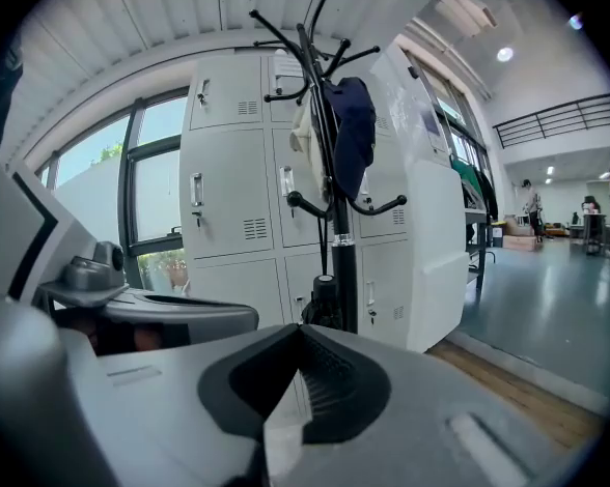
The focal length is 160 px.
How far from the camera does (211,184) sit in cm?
42.9

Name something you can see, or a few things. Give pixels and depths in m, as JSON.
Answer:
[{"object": "folded black umbrella", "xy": [323, 301], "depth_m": 0.250}, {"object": "low hook", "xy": [297, 205], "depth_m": 0.208}]

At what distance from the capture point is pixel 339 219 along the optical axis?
30.0cm

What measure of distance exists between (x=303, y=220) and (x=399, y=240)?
1.411ft

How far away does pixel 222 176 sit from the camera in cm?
43.7

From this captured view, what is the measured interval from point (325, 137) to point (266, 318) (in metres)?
0.529

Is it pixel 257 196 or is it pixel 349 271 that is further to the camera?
pixel 257 196

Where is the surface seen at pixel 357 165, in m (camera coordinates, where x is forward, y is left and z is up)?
(0.260, -0.094, 0.141)

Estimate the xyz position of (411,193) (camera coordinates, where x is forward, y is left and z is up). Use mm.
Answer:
(617, -479, 230)

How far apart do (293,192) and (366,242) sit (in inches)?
17.64

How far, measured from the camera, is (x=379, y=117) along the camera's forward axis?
1.912 ft

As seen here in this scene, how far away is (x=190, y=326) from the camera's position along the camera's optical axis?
0.064 m

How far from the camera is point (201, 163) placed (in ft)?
1.369

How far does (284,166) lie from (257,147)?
110mm

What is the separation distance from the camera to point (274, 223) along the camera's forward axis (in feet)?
1.585

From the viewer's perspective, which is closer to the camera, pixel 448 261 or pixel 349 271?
pixel 349 271

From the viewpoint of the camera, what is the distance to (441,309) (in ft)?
2.108

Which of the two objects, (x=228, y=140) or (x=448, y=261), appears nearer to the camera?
(x=228, y=140)
